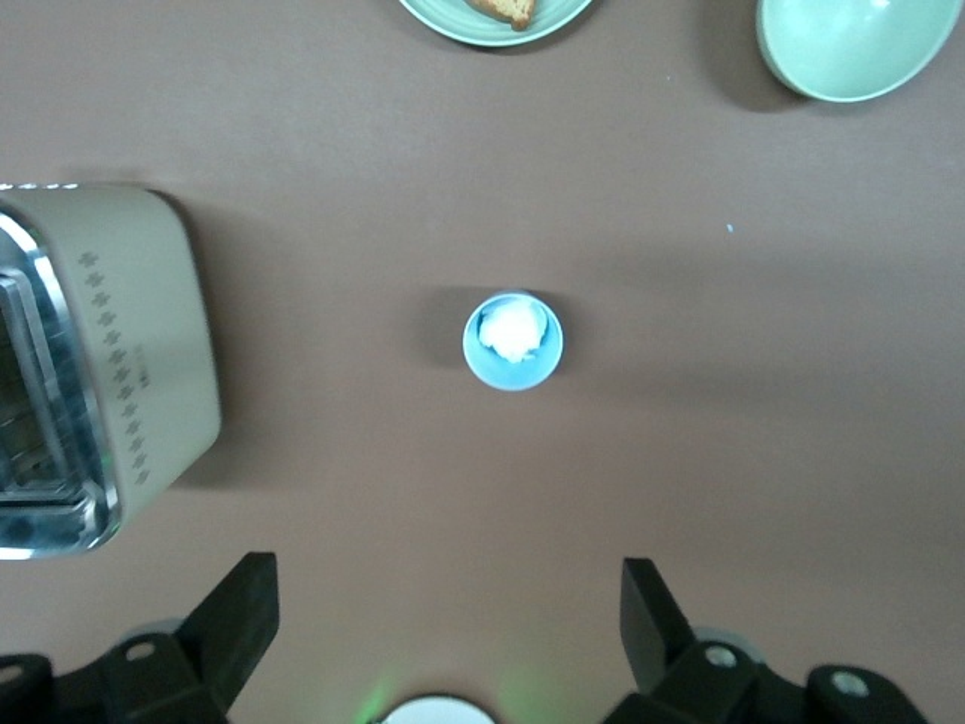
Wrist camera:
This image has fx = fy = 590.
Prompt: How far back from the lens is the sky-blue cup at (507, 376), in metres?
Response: 0.499 metres.

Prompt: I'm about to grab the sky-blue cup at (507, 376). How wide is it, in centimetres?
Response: Maybe 8.3 centimetres.

